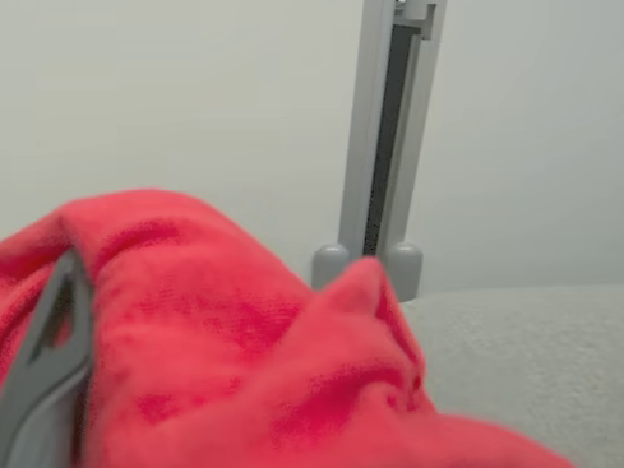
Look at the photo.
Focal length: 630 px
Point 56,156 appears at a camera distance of 64.6 centimetres.
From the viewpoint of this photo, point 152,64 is 62.6 centimetres away.
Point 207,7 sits 61.4 centimetres from the camera.
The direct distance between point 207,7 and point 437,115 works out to 26.5 centimetres.
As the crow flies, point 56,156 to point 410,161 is 38.3 centimetres.
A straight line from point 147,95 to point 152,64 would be 3.2 centimetres long.
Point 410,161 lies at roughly 73.8 centimetres from the camera.
